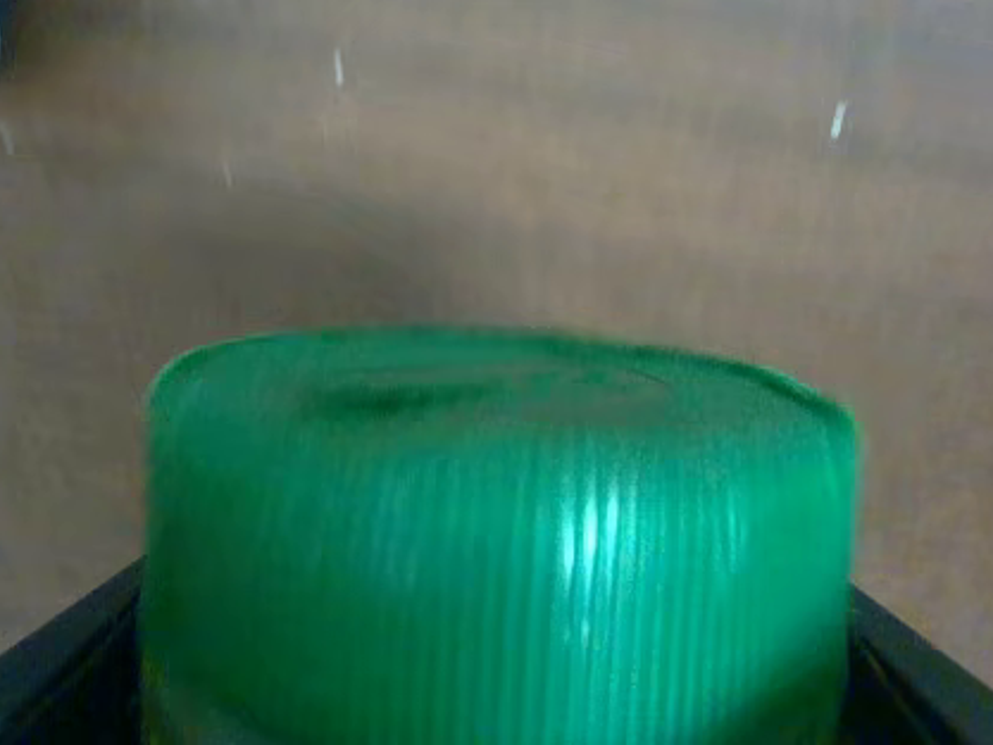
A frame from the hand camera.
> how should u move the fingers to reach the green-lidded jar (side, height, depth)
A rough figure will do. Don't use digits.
right: zero centimetres, up: three centimetres, back: three centimetres
